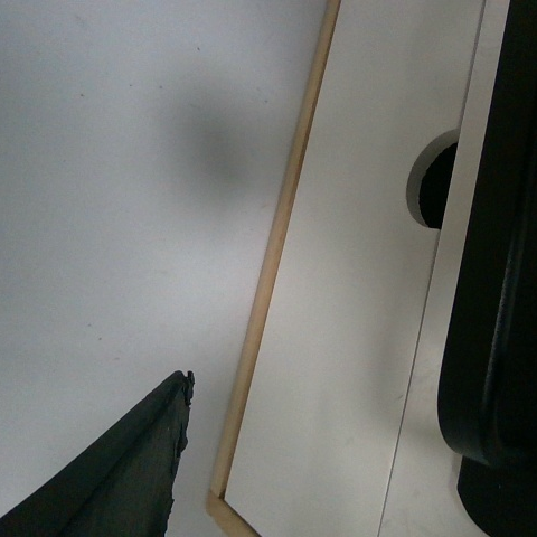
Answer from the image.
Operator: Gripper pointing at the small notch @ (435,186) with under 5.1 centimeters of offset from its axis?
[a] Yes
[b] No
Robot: [a]
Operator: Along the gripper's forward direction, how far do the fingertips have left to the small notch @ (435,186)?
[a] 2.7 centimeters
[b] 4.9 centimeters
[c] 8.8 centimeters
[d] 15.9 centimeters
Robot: [c]
